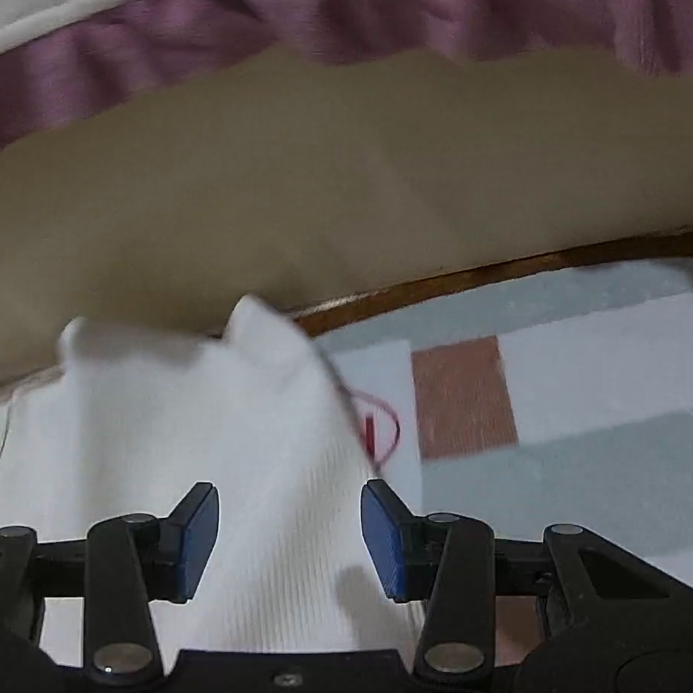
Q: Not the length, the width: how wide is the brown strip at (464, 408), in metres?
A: Approximately 0.041 metres
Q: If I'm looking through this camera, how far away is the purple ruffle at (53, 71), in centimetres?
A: Approximately 20.5 centimetres
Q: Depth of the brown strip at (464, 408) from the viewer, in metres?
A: Approximately 0.234 metres
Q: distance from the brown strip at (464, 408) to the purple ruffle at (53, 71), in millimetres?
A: Approximately 236 millimetres
